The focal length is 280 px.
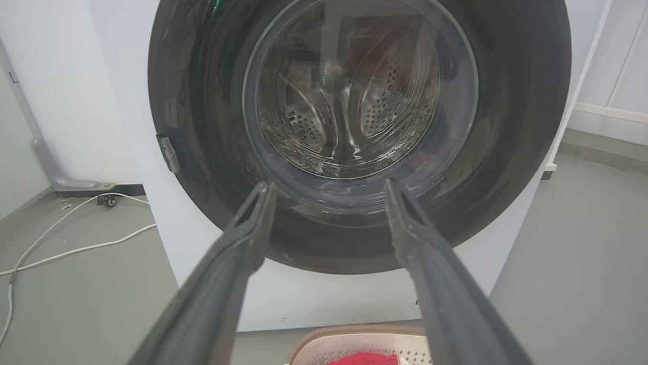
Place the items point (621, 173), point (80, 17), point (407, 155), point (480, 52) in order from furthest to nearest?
point (621, 173), point (80, 17), point (407, 155), point (480, 52)

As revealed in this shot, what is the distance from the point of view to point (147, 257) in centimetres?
82.3

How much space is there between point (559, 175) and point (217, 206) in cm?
141.9

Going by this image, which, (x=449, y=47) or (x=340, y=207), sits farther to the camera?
(x=340, y=207)

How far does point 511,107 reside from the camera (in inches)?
12.95

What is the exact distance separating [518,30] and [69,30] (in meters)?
1.123

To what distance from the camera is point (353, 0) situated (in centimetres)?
30.8

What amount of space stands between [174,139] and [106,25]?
0.466 feet

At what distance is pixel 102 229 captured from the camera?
3.038 ft

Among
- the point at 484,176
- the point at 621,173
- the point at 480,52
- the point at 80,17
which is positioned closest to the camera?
the point at 480,52

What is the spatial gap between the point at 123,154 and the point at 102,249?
0.335 metres

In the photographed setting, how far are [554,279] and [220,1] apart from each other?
0.955 m

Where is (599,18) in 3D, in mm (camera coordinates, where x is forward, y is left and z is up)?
(303, -341, 203)

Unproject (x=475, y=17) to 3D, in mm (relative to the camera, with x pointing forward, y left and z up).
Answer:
(286, -166, 181)

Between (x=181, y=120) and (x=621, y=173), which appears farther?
(x=621, y=173)

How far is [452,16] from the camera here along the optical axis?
29.4cm

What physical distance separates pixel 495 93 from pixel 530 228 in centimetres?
77.3

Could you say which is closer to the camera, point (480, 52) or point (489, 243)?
point (480, 52)

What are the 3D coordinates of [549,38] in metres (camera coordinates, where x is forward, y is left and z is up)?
(0.278, -0.247, 0.157)

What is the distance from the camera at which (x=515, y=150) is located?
35.2cm

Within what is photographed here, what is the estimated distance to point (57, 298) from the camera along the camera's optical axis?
2.305 feet

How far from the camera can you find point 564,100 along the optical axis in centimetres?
31.1

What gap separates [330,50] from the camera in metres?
0.355
